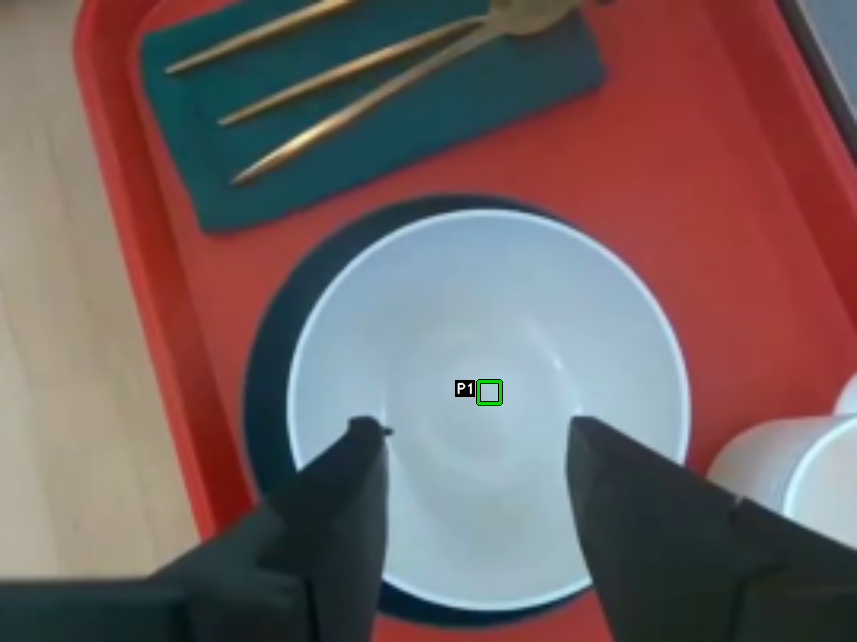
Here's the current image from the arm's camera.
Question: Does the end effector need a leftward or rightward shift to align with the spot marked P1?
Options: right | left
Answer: right

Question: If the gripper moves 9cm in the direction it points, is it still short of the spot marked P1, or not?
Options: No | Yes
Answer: Yes

